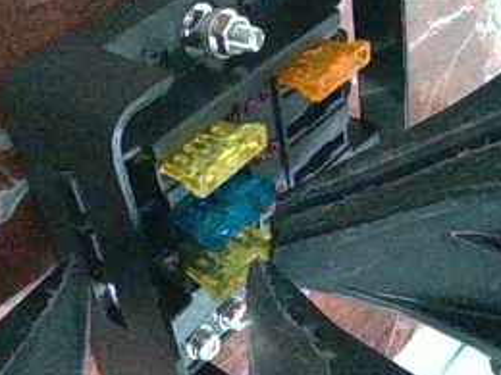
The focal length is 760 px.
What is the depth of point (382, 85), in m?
0.175
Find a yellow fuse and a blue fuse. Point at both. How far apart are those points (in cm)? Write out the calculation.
Yellow fuse: pixel (216, 154), depth ≈ 13.1 cm
Blue fuse: pixel (216, 218), depth ≈ 13.8 cm
Offset across the image ≈ 1.1 cm
Depth offset = 13.8 - 13.1 = 0.7 cm
Total distance = √(offset across the image² + depth offset²) = √(1.1² + 0.7²) = 1.3 cm
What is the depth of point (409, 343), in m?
0.310
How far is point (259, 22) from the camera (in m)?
0.151
